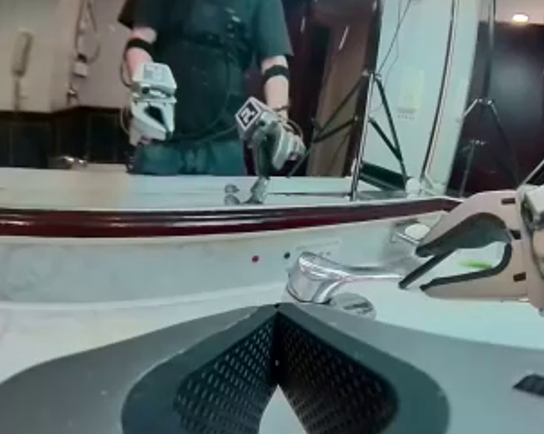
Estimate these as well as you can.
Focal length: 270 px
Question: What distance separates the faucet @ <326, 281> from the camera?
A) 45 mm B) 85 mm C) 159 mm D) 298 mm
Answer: D

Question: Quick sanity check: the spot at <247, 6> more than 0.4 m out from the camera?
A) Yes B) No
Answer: A

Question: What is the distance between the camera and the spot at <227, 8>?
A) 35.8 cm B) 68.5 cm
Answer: B

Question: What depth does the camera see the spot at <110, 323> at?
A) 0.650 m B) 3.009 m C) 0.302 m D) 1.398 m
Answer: C

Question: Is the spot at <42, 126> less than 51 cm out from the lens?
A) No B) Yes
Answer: A

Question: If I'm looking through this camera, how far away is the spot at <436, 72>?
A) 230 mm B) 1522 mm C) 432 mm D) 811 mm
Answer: D

